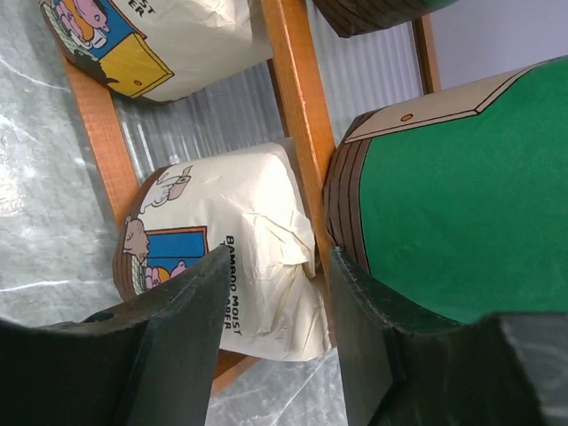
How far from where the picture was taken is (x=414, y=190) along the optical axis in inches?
4.63

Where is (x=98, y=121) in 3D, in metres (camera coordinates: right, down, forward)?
(-0.118, -0.055, 0.213)

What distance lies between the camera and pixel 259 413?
0.320 metres

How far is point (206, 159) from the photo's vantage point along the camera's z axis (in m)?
0.191

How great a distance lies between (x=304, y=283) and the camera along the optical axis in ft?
0.539

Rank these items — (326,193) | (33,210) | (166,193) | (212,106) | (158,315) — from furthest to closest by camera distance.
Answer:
(212,106)
(33,210)
(166,193)
(326,193)
(158,315)

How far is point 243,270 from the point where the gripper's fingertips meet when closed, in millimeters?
16

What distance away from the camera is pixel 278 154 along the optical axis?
0.162 m

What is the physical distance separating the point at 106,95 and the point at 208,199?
4.56 inches

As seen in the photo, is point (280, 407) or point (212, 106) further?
point (280, 407)

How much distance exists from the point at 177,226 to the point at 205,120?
0.487 feet

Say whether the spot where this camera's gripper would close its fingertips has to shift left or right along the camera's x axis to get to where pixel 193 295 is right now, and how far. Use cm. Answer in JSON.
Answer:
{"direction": "left", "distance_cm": 2.1}

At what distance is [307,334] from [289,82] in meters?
0.114

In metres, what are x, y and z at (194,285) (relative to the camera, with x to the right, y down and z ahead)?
(-0.027, 0.021, 0.098)

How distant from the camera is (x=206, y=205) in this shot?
0.519ft

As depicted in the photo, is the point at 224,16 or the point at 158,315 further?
the point at 224,16

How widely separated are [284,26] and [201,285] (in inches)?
4.09

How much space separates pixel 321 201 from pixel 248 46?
8.4 centimetres

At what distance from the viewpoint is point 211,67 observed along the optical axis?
0.603ft

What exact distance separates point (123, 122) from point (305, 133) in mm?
160

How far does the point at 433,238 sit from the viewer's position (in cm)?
11.4

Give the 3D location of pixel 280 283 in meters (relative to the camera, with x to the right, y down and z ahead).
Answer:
(-0.004, 0.032, 0.154)

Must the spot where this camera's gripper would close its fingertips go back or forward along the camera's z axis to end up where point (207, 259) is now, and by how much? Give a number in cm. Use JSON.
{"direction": "back", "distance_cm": 2.6}

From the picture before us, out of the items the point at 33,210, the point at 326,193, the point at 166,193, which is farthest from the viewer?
the point at 33,210

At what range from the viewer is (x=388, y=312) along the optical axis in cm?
7.7

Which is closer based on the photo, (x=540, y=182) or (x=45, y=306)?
(x=540, y=182)

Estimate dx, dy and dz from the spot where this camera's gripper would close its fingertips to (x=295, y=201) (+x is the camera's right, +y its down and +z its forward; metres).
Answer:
(0.007, -0.023, 0.010)
